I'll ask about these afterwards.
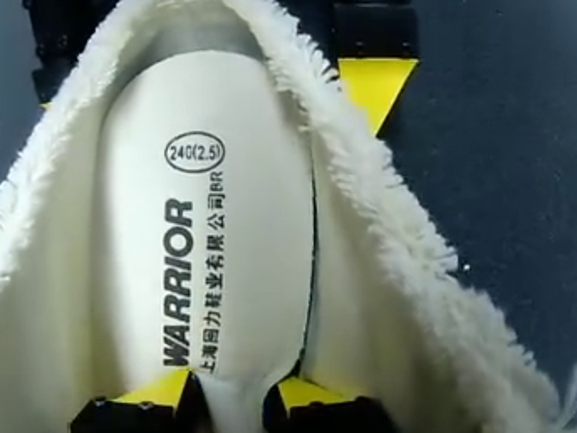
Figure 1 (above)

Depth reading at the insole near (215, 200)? I'd say 3.7 in.
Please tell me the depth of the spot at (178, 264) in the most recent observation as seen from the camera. Roughly 3.7 in from the viewpoint.
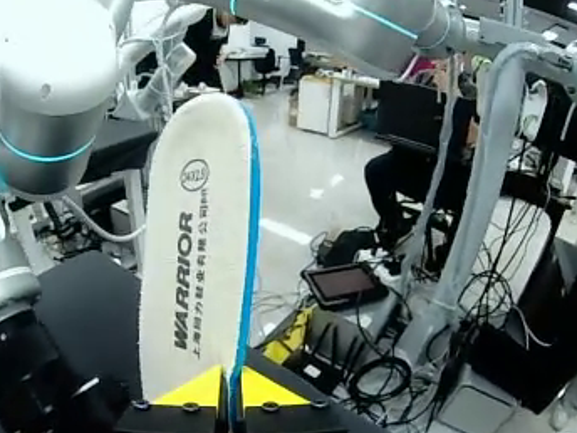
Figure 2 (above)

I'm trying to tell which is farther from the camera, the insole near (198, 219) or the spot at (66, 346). The spot at (66, 346) lies farther out.
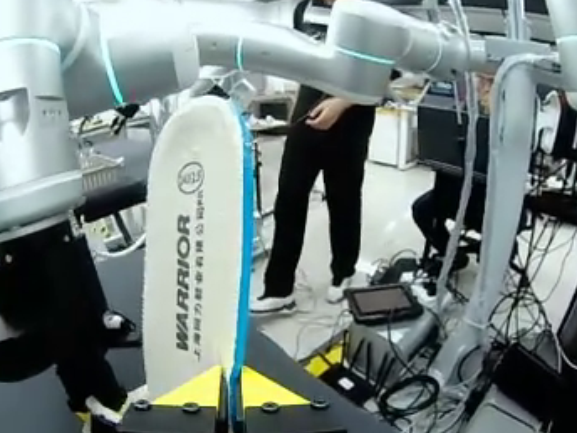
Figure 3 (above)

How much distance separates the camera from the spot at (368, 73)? Close to 21.4 in.
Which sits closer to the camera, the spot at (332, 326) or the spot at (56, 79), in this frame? The spot at (56, 79) is closer.
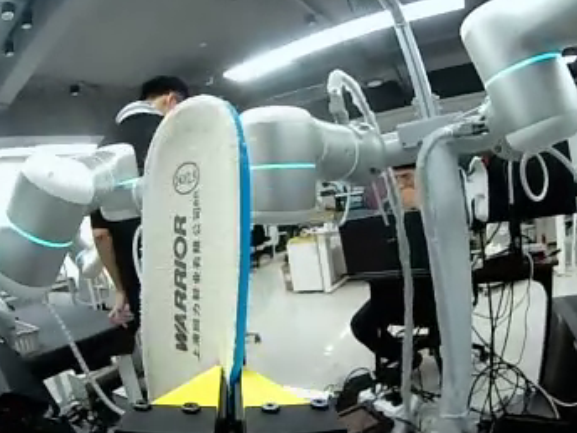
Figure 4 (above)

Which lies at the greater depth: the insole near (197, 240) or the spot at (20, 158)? Farther: the spot at (20, 158)
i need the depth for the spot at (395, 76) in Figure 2 Estimated at 18.9 in.
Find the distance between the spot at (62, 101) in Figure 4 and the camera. That's 161.1 in.
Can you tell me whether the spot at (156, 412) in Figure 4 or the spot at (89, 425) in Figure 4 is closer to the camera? Looks like the spot at (156, 412) in Figure 4.
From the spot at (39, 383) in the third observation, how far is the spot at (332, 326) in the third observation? Close to 56.5 in.
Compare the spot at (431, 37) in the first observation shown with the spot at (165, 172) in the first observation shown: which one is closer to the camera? The spot at (165, 172) in the first observation shown.
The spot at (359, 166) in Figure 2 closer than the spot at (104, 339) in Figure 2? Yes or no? No.
